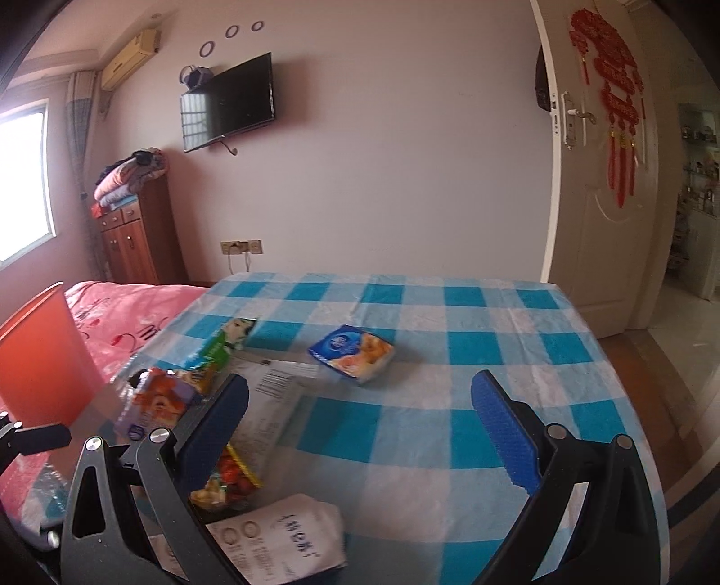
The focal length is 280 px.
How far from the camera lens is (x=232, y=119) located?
3.864 ft

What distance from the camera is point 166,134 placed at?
1.366m

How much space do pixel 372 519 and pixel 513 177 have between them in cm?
139.2

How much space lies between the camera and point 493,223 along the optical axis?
1231mm

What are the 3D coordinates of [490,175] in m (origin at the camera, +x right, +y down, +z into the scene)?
(0.603, -0.579, 1.125)

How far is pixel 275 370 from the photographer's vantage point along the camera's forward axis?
0.756 ft

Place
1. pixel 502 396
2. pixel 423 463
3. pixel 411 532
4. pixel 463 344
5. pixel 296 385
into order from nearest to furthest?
1. pixel 502 396
2. pixel 411 532
3. pixel 423 463
4. pixel 296 385
5. pixel 463 344

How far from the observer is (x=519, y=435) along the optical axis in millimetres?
68

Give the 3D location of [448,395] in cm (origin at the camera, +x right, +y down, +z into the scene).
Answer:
(7.4, 8.4, 22.1)

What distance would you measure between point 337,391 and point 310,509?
0.396ft

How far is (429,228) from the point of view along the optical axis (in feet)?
4.368

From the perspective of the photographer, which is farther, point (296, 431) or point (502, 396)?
point (296, 431)

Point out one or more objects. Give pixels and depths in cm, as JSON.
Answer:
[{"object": "blue packet", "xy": [353, 353], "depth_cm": 25.6}]

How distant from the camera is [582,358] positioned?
227 millimetres

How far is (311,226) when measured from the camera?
4.861 feet

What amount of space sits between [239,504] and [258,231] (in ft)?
5.369

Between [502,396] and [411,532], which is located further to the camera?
[411,532]

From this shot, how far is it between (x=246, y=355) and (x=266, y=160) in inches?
56.34
